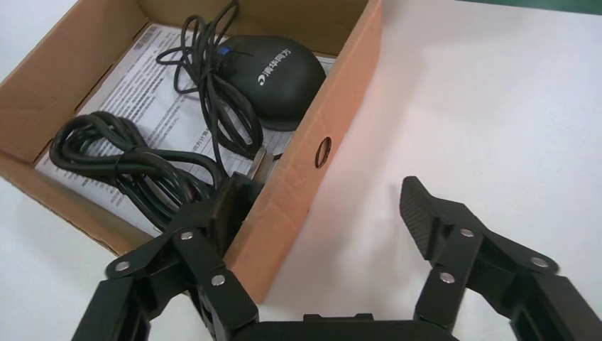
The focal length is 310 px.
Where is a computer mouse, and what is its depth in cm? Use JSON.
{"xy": [272, 69], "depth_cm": 18.8}
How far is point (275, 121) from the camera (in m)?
0.199
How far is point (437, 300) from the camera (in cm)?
7.8
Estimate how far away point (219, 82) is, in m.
0.194
